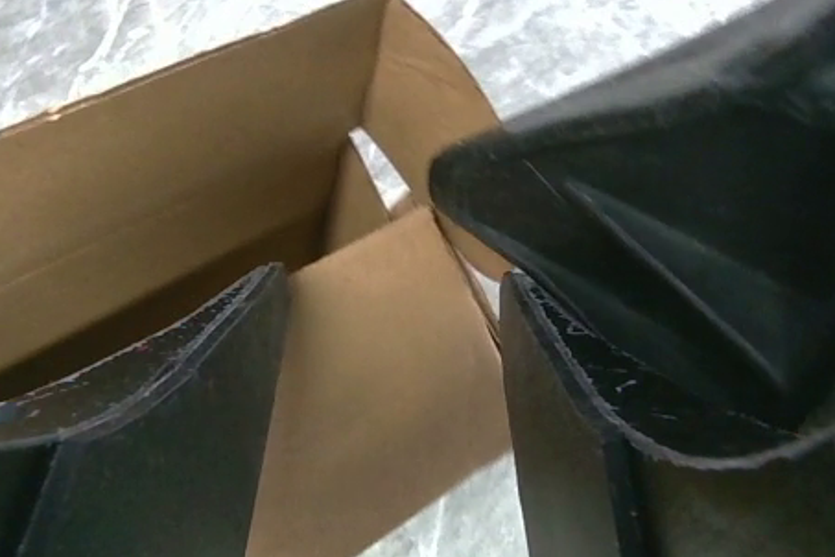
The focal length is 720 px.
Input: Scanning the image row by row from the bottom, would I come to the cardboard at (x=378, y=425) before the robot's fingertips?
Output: yes
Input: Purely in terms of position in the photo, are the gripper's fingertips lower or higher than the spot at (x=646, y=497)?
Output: higher
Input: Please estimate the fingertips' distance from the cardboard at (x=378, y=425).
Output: approx 3.2 centimetres
